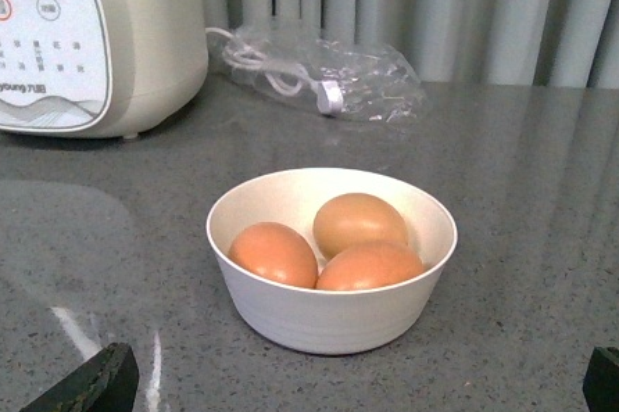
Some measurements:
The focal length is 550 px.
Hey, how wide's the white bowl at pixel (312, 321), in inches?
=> 4.2 inches
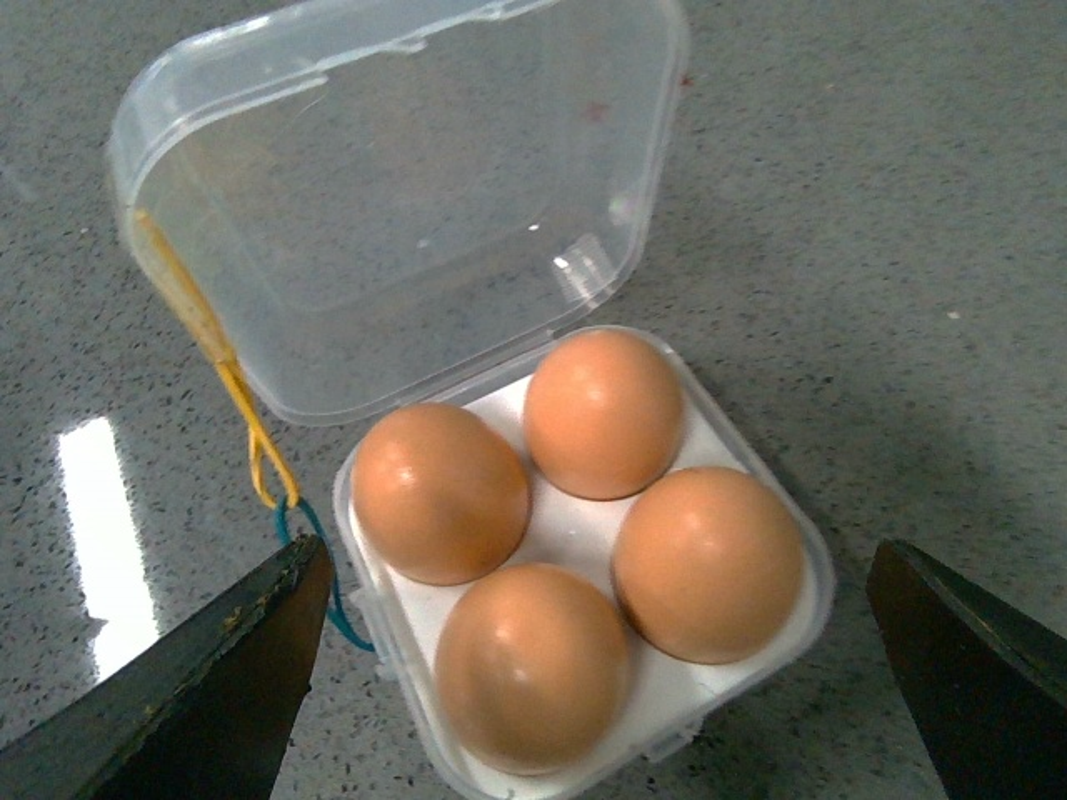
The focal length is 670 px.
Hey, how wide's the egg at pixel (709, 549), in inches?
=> 1.5 inches
